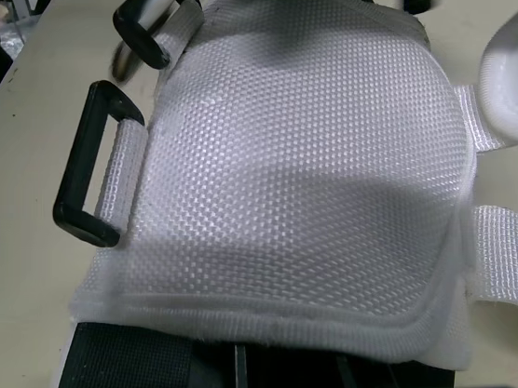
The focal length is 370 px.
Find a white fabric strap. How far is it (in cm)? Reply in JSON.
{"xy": [486, 140], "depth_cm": 10.1}
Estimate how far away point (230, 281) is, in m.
0.063
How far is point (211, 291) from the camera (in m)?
0.063
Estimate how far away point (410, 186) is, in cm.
7.8
